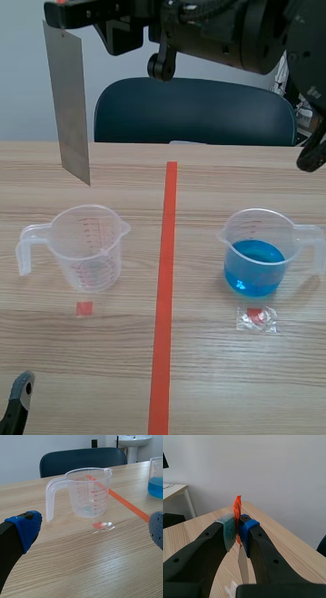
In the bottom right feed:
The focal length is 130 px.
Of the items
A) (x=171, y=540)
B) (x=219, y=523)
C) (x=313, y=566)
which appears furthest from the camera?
(x=171, y=540)

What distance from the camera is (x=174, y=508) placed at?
4.374 feet

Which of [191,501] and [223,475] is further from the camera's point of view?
[191,501]

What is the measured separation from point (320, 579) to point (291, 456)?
70.5 centimetres

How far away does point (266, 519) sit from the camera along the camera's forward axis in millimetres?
688

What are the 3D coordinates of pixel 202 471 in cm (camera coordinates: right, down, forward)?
(-33.3, -35.8, 105.7)

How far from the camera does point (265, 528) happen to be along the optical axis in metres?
0.635

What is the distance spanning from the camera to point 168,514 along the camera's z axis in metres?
1.289

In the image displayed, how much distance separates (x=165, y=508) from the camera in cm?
134.4

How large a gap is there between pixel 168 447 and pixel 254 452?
2.198 ft

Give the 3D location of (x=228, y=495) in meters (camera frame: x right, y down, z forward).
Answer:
(-0.134, -0.175, 1.124)

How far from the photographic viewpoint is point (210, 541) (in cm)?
8.5

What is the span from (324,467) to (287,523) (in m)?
0.507

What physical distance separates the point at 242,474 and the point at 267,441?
27.7cm

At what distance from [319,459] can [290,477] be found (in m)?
0.196

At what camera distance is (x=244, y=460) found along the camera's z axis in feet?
3.015

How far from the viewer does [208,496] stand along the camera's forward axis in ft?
3.899

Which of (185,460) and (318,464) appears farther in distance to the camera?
(185,460)

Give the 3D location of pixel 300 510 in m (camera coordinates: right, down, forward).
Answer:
(0.428, -0.046, 1.005)

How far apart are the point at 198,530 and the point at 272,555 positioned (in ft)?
2.101

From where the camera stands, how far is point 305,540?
1151mm

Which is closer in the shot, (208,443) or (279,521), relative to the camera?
(208,443)

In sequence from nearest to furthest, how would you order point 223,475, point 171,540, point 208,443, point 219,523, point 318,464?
point 219,523
point 171,540
point 318,464
point 208,443
point 223,475
